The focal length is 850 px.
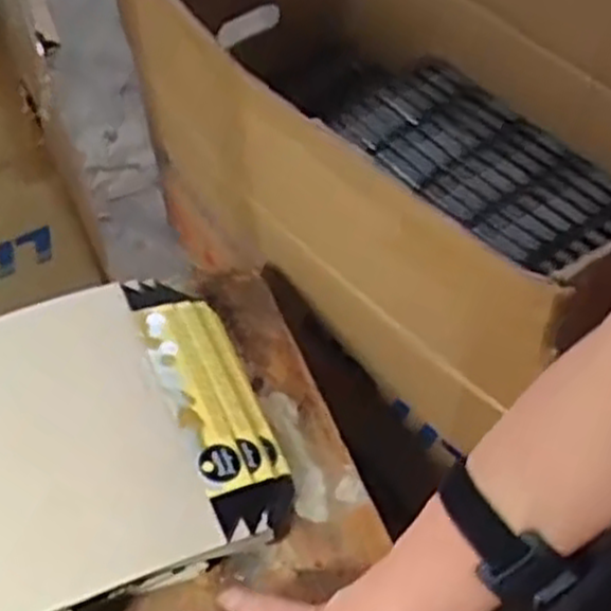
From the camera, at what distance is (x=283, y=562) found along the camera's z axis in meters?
0.61

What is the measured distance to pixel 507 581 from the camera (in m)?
0.41

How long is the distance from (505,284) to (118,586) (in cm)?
32.1

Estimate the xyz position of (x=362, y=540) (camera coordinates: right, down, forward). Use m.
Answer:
(0.042, 0.173, 0.624)

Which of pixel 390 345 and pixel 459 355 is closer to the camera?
pixel 459 355

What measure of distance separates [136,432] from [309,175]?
0.771ft

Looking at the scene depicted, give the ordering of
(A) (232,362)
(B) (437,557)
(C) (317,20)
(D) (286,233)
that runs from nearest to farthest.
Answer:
(B) (437,557) < (A) (232,362) < (D) (286,233) < (C) (317,20)

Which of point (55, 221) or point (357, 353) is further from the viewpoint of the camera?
point (55, 221)

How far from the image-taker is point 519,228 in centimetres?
92.4

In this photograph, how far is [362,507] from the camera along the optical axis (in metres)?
0.64

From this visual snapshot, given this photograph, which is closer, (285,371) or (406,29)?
(285,371)

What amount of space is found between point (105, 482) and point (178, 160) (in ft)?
1.56

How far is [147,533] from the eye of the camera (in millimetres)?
590

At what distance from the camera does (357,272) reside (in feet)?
2.26

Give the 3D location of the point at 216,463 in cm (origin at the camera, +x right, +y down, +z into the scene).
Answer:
(-6.5, 11.5, 61.3)

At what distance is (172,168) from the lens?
3.426 feet

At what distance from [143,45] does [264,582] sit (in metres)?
0.55

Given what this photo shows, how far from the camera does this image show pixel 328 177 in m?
0.63

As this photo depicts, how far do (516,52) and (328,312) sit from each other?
0.44m

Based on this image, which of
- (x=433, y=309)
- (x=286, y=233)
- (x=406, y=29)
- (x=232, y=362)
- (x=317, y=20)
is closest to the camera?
(x=433, y=309)

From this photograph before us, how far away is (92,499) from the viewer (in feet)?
1.99

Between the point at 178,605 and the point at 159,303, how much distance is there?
0.808 feet

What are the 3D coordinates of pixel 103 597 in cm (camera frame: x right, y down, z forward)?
(-13.5, 19.5, 55.7)
